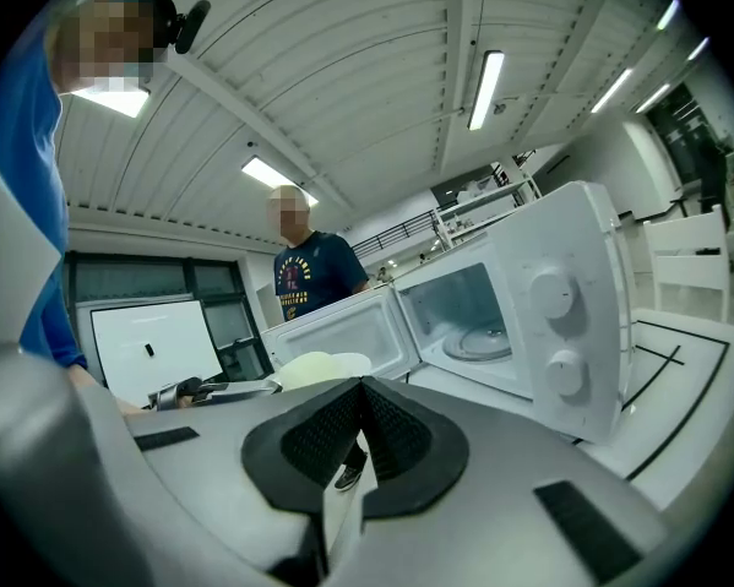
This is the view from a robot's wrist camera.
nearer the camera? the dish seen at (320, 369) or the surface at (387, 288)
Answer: The dish seen at (320, 369).
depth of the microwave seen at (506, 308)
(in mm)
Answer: Approx. 198 mm.
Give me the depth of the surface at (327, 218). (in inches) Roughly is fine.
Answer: Approx. 143 in.
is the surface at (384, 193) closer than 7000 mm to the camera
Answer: Yes.
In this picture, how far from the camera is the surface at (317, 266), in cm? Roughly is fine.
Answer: Approx. 75 cm.
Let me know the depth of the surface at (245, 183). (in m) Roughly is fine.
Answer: Approx. 1.82 m.
